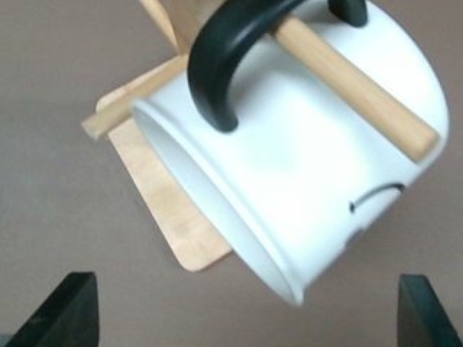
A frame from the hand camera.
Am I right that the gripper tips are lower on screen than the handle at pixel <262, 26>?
Yes.
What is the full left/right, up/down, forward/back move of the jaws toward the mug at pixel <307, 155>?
Looks like 18mm right, 42mm up and 18mm forward.
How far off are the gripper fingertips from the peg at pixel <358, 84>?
roughly 75mm
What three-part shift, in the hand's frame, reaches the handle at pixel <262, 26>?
I'd say 5mm right, 82mm up and 5mm back.
